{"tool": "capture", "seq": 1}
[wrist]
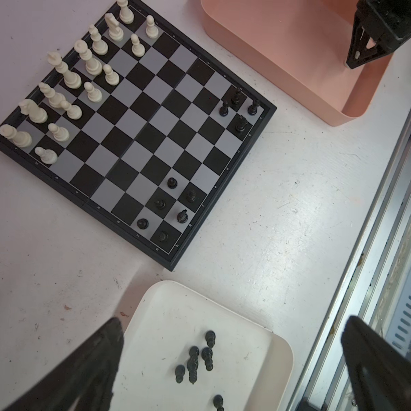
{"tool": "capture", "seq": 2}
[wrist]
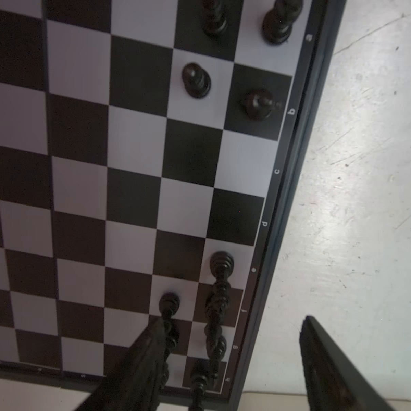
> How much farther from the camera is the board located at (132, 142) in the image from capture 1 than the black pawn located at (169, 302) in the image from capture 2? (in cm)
15.1
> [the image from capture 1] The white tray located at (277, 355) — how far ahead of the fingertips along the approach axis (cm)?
11.5
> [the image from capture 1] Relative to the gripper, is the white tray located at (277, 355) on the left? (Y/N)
N
